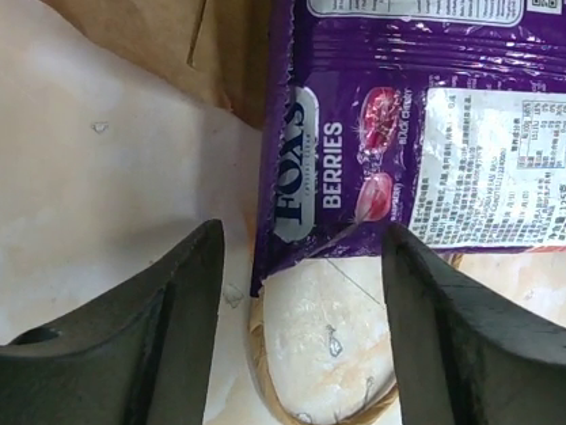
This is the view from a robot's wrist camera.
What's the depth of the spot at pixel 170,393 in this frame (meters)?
~0.098 meters
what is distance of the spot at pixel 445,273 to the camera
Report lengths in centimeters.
~10.5 centimeters
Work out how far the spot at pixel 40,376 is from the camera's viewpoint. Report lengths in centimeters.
~5.1 centimeters
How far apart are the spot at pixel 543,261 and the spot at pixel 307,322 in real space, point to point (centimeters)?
~10.4 centimeters
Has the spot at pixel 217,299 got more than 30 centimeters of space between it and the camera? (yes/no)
no
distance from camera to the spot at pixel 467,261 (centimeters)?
~19.5 centimeters
